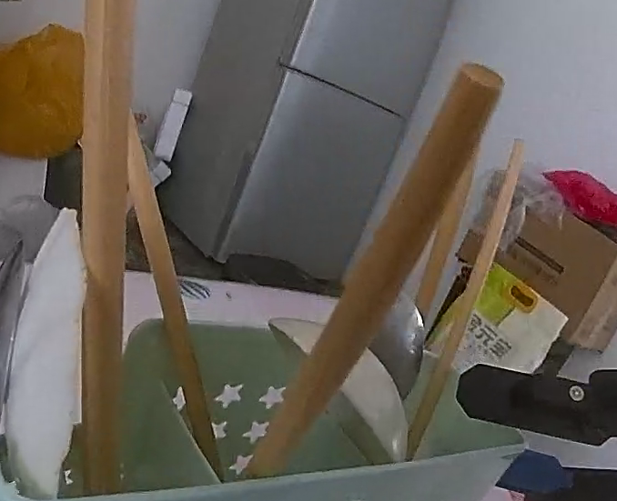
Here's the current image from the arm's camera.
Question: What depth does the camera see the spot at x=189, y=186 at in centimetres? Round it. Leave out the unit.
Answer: 207

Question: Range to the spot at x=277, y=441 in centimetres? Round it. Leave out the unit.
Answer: 12

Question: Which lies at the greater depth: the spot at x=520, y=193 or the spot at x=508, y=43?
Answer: spot at x=508, y=43

